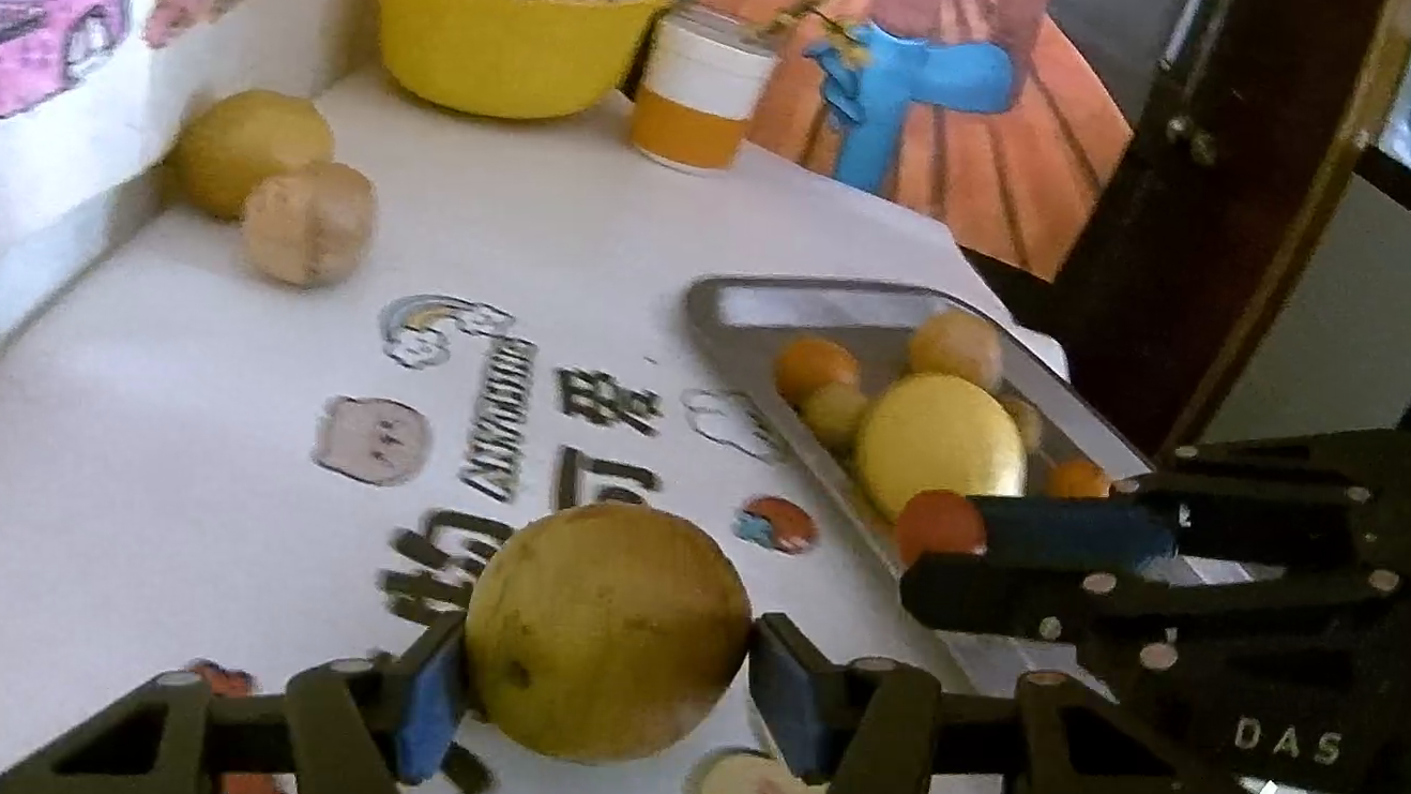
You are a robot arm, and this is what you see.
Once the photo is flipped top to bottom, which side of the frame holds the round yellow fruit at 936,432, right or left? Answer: right
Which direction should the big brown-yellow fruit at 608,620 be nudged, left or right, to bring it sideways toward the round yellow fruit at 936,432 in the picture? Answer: right
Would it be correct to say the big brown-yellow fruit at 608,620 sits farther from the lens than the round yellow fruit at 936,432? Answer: no
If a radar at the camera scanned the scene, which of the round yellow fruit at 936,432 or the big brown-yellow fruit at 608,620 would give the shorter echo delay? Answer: the big brown-yellow fruit
